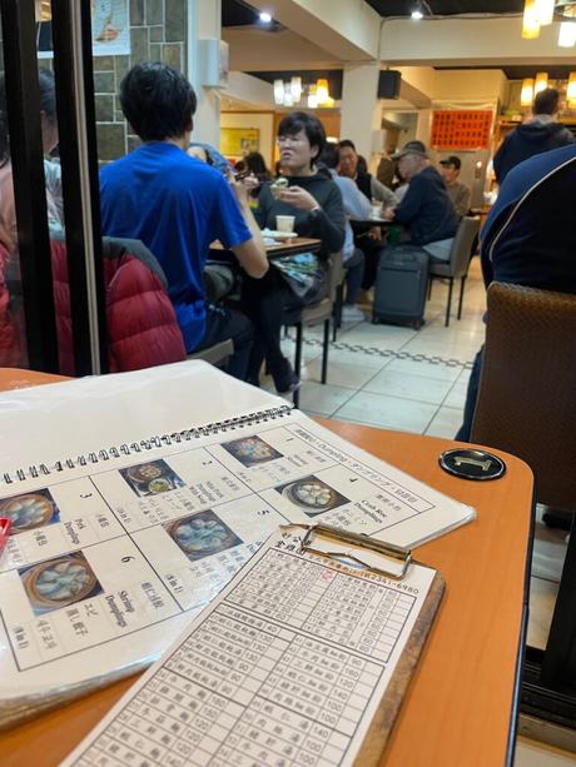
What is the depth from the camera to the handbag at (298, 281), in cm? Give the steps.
Edge pixels: (281, 256), (315, 301)
Physical size across the line of sight ≈ 24.0 cm
Apparent size = sqrt((315 - 281)^2 + (301 - 256)^2) = 56 px
Focal length ≈ 610 px
Depth = focal length * physical size / apparent size = 610 * 24.0 / 56 = 261.4 cm
